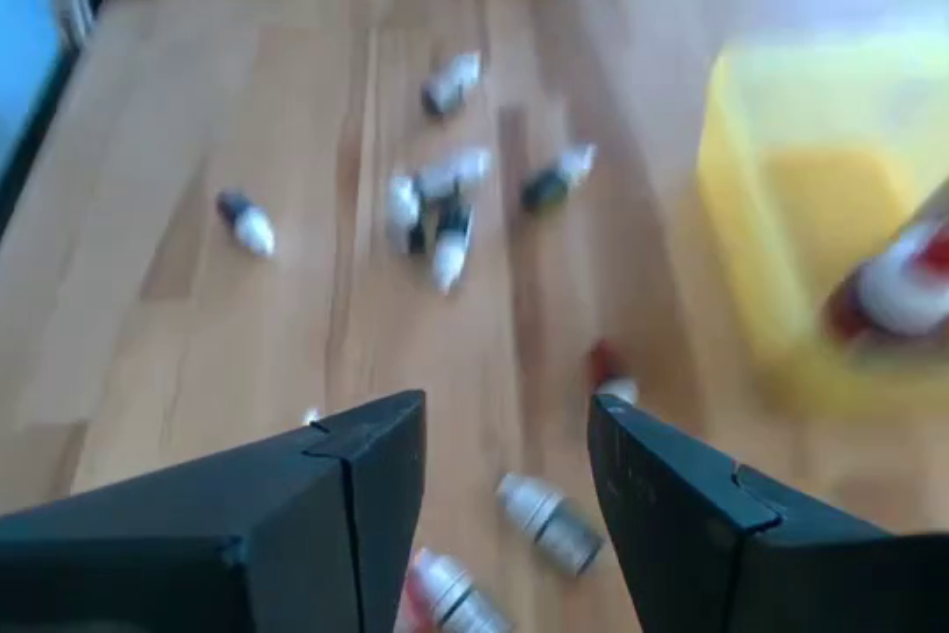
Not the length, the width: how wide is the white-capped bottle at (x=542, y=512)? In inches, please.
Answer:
Approximately 0.9 in.
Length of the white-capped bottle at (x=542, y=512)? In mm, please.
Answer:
Somewhere around 48 mm.
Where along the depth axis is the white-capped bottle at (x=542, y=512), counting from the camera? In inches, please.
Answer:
9.3 in, roughly.
